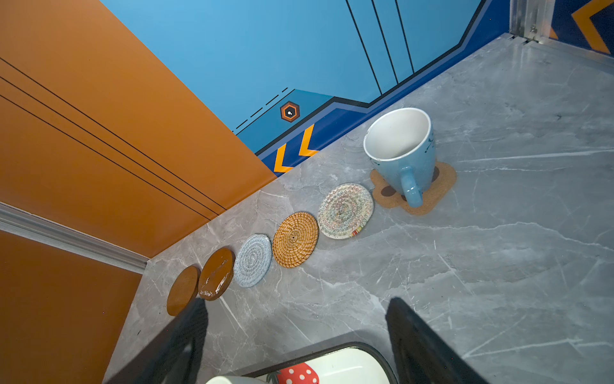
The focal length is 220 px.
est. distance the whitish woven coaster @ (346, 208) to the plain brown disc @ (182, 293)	17 in
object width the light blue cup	4 in
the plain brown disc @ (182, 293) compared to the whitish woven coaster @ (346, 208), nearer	the whitish woven coaster
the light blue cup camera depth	12 in
